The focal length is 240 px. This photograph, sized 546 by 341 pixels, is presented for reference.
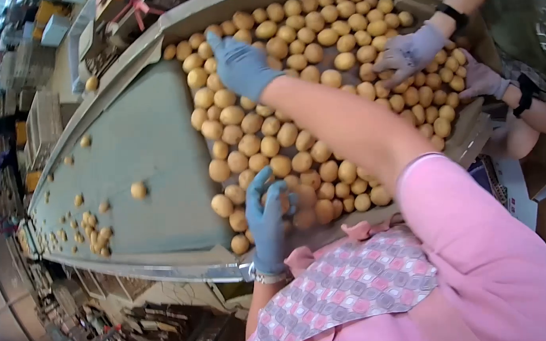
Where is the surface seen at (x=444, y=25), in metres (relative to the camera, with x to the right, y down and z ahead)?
(0.309, -0.270, 0.306)

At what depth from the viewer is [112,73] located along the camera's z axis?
1.635 ft

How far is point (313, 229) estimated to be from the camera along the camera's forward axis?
19.39 inches

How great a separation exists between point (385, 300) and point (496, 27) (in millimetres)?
815

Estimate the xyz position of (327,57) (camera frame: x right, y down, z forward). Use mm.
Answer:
(116, -255, 493)

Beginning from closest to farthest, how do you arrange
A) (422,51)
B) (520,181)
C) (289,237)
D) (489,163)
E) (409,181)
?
(409,181) → (422,51) → (289,237) → (520,181) → (489,163)

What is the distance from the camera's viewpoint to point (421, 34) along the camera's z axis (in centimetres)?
34.1

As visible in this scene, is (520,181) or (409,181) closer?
(409,181)

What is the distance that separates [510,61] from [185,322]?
8.796ft

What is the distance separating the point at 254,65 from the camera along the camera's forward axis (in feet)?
1.187

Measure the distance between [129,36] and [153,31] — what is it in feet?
0.315

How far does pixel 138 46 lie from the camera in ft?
1.468

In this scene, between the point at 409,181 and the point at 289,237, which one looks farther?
the point at 289,237

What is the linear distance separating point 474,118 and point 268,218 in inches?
20.10

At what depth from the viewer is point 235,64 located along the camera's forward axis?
0.374 m

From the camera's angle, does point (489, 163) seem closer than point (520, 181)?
No

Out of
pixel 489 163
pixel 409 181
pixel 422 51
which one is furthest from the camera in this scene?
pixel 489 163

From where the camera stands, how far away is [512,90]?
343 mm

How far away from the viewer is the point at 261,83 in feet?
1.164

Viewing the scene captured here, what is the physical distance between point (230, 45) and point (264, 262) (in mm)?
389

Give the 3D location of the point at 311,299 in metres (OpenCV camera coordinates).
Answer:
(0.041, 0.157, 0.261)

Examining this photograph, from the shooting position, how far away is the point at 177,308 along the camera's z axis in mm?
2044

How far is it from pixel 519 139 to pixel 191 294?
254.3 cm
